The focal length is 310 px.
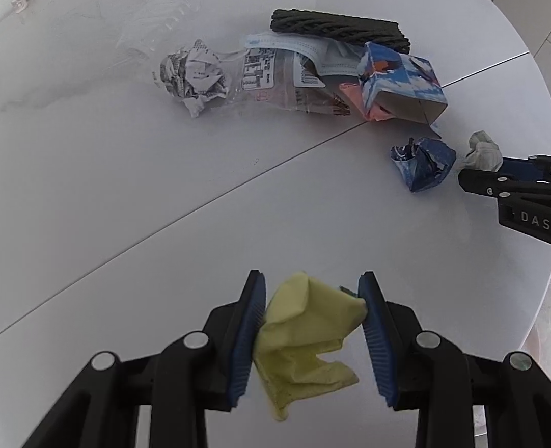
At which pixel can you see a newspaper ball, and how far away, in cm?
(191, 76), 22.7 cm

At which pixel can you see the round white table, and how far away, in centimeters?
[61,191], 23.7 centimeters

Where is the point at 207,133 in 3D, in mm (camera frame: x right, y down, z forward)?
(-58, -75, 251)

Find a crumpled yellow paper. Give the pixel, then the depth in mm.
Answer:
[303, 334], 101 mm

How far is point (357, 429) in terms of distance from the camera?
6.65 inches

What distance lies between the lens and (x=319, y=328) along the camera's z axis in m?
0.101

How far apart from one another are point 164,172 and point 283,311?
0.178 meters

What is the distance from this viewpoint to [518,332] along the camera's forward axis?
0.597 ft

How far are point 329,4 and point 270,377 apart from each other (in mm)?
405

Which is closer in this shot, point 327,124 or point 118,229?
point 118,229

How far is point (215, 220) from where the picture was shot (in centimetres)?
22.3

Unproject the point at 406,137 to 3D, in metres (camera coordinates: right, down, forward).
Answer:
(0.112, -0.074, 0.245)

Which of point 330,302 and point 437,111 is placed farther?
point 437,111

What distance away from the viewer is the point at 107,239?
0.220 m

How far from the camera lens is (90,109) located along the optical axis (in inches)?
10.61

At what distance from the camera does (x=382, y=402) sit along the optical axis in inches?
6.88

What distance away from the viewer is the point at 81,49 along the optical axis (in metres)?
0.314

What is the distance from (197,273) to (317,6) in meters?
0.340

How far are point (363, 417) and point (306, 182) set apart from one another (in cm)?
17.3

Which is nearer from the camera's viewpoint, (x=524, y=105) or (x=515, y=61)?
(x=524, y=105)
